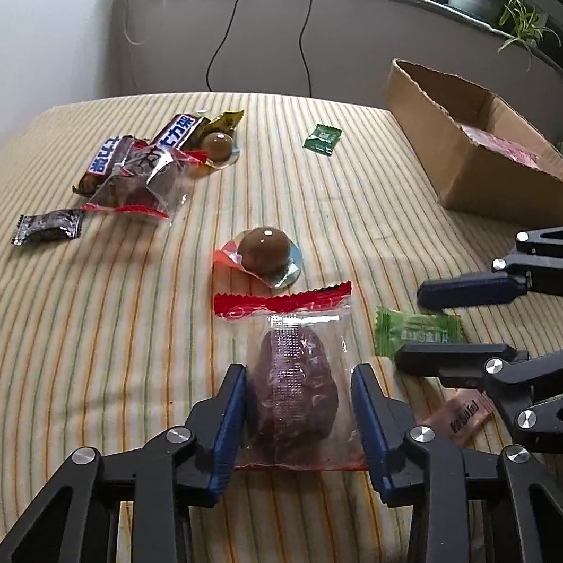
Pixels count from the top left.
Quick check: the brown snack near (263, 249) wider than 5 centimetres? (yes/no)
no
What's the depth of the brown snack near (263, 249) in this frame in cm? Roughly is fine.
16 centimetres
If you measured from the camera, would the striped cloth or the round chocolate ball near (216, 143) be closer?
the striped cloth
